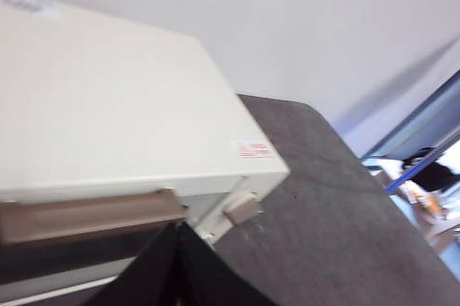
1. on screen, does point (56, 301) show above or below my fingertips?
below
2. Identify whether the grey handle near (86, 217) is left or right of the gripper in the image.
left
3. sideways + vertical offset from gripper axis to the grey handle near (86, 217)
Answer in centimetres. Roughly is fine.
6 cm left, 6 cm down
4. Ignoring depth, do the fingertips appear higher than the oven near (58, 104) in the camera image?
no
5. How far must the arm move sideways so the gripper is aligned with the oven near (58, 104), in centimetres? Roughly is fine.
8 cm left
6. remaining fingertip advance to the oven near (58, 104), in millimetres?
roughly 182 mm
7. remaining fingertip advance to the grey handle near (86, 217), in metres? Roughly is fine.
roughly 0.13 m
